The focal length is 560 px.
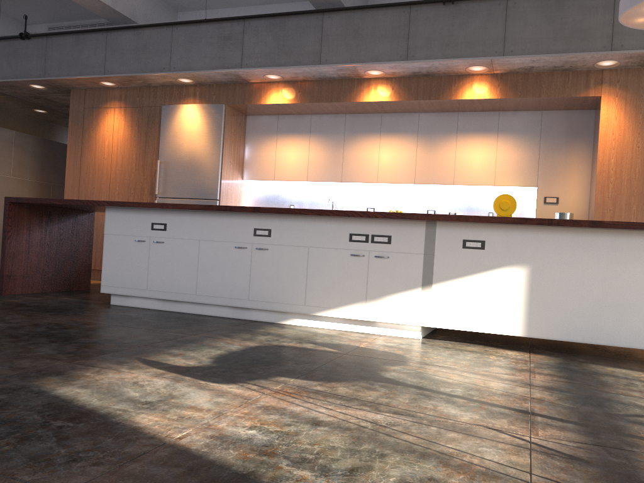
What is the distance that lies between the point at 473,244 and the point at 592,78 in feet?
9.73

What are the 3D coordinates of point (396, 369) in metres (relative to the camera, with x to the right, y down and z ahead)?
(0.29, 0.65, 3.12)

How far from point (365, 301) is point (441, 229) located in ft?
2.70

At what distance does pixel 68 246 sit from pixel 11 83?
3.38 metres

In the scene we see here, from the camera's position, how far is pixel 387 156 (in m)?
7.11

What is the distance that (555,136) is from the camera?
648cm

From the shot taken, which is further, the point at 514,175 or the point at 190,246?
the point at 514,175

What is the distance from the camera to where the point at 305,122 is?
294 inches

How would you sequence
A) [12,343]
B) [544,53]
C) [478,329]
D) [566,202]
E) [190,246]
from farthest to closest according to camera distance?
[566,202], [544,53], [190,246], [478,329], [12,343]

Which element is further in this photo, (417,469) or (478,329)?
(478,329)

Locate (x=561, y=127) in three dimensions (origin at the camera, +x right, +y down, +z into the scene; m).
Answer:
(2.51, -1.46, 6.46)

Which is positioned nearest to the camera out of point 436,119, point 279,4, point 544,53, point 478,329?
point 478,329

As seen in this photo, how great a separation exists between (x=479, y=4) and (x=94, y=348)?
4928mm

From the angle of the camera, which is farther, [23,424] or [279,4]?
[279,4]

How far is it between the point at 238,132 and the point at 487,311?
4.73 metres

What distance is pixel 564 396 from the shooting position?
274 centimetres

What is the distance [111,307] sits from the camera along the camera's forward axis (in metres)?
5.04

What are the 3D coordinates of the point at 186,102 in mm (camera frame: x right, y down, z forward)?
(-2122, -2017, 7416)

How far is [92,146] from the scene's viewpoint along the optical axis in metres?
7.89

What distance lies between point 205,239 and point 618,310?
130 inches

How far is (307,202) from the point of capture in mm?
7691

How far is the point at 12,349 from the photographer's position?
2.99 metres

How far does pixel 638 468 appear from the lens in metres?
1.81
